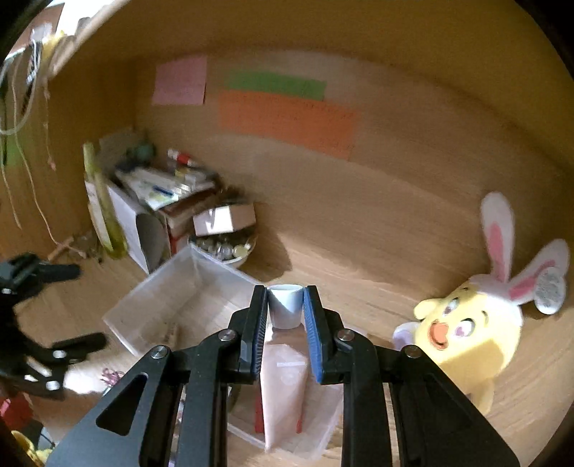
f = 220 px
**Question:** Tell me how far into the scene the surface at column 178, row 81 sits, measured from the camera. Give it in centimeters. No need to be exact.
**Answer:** 28 centimeters

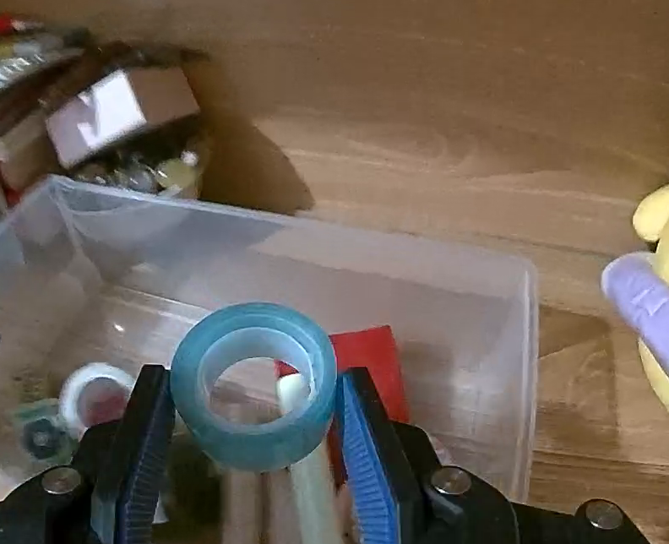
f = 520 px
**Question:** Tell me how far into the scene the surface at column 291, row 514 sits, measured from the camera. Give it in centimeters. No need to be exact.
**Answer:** 19 centimeters

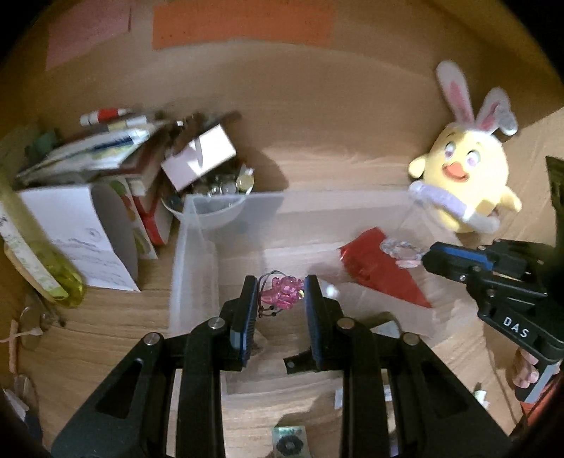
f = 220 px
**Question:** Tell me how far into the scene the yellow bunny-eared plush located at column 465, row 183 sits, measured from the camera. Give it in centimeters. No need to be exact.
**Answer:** 22 centimeters

